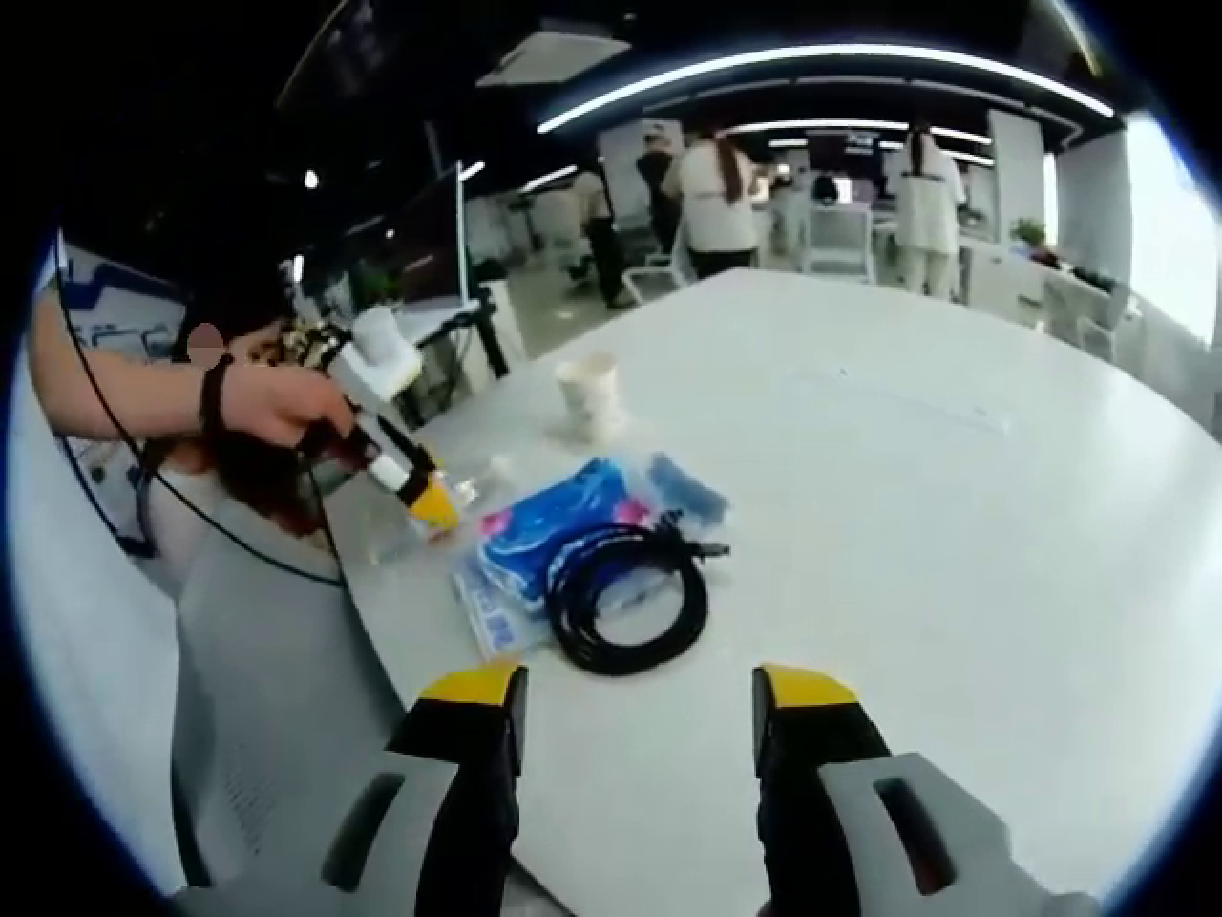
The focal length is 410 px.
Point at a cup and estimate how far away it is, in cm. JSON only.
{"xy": [587, 381], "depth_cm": 39.3}
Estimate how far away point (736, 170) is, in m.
1.60
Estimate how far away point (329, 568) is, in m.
0.35
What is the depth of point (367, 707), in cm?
23.3
